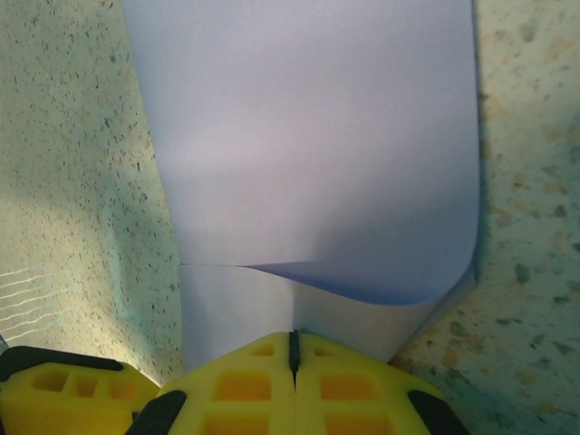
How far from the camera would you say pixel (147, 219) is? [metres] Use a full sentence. The camera sees pixel (147, 219) at a depth of 0.141 metres.
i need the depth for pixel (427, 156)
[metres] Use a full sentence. The z-distance from the camera to pixel (427, 156) is 0.064 metres.
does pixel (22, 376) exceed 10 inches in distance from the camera No.
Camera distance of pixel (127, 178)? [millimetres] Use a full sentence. Pixel (127, 178) appears at a camera distance of 145 millimetres.
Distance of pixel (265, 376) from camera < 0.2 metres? Yes.
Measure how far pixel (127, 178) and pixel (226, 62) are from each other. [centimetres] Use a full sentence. The estimated distance from pixel (226, 62) to pixel (127, 178) is 7.6 centimetres.
